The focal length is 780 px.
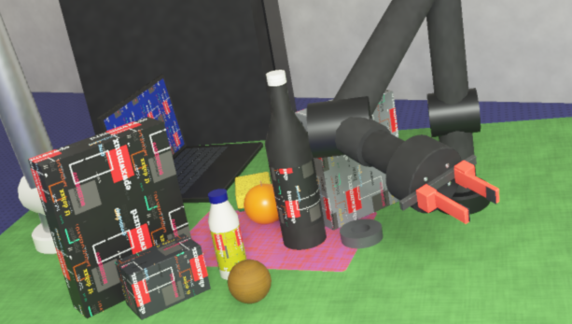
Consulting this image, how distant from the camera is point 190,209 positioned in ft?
5.098

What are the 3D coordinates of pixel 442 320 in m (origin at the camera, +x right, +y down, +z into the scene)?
(0.213, 0.216, 1.056)

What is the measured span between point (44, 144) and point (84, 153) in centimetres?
29.2

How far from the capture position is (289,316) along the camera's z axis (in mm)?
1130

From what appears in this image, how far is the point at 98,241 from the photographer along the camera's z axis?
1203 mm

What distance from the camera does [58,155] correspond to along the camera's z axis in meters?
1.160

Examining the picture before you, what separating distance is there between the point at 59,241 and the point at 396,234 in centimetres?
54.7

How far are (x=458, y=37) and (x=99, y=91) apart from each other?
1.677 m

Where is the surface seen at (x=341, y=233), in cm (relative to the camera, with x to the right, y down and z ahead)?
(9.4, 12.1, 130.3)

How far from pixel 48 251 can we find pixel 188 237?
36.6cm

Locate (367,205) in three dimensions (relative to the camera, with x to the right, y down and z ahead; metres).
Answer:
(0.145, 0.079, 1.389)

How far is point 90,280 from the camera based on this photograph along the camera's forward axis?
3.966 feet

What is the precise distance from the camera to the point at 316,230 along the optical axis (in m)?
1.310

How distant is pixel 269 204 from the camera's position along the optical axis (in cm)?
139.0

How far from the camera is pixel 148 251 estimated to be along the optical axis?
122.3 centimetres

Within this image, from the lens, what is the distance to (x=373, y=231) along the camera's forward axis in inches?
50.90

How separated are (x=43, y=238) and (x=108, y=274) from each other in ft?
0.958
